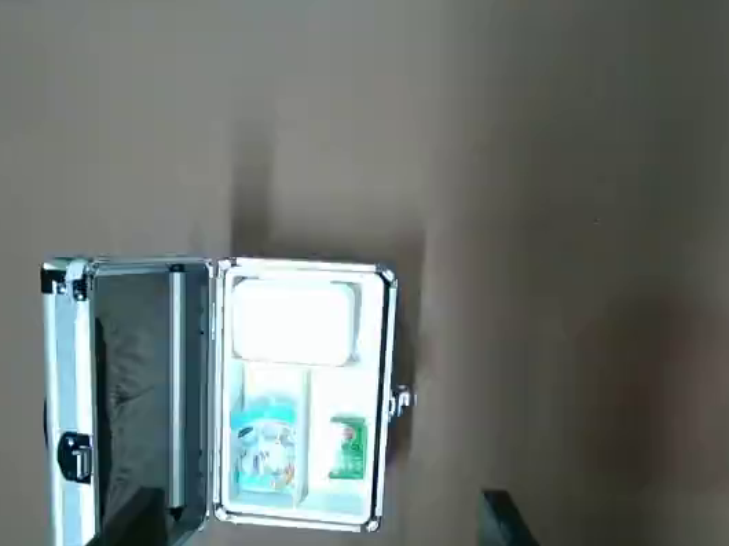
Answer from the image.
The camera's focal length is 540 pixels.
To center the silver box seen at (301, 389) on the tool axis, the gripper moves 1.9 in left and 2.2 in down.
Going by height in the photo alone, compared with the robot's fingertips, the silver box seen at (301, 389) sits higher.
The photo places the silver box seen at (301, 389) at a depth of 20.1 in.
